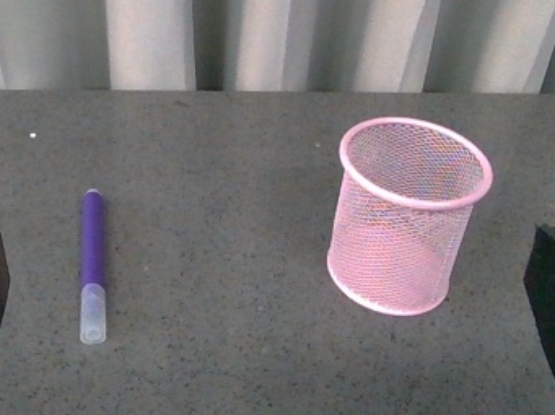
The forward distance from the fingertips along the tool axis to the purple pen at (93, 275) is 9.4 in.
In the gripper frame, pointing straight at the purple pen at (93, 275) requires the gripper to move down.
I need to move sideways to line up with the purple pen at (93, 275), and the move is 3.0 in left.
